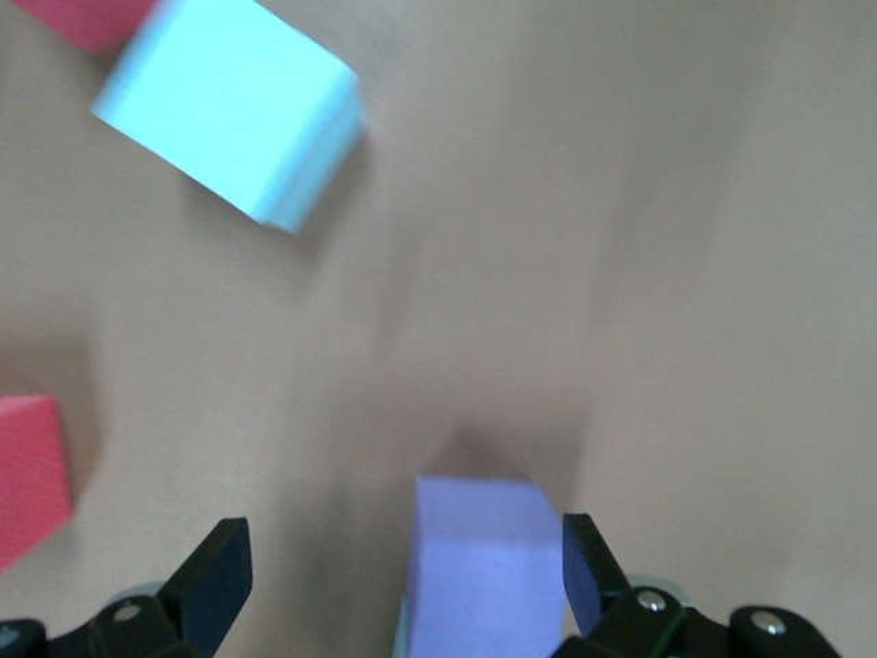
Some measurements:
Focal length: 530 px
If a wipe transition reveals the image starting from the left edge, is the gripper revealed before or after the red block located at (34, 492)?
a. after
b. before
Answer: a
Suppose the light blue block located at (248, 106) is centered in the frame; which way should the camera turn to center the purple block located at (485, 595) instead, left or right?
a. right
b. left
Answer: a
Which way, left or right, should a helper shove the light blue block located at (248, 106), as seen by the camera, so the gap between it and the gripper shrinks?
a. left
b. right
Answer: b
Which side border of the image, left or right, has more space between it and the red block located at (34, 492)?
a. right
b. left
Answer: a
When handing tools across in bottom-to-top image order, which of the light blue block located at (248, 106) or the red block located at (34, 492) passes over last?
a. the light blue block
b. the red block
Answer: a
